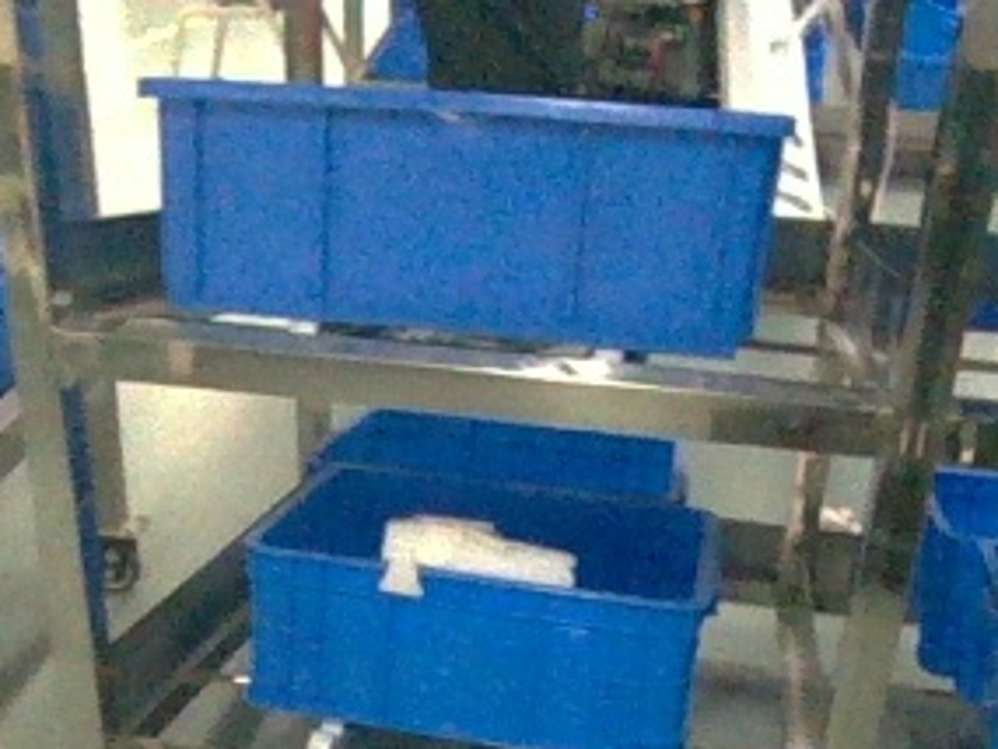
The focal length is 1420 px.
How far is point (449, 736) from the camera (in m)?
1.348
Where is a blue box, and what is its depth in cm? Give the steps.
Pixel: (506, 663)
Opposite edges: (255, 586), (696, 641)
Size in the image = √((696 - 255)² + (641 - 586)²) = 444 px
Physical size ≈ 40.5 cm
Distance from the camera = focal length × physical size / size in the image = 1420 × 40.5 / 444 = 129.5 cm
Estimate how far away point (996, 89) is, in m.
0.861
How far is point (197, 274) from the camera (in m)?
1.106
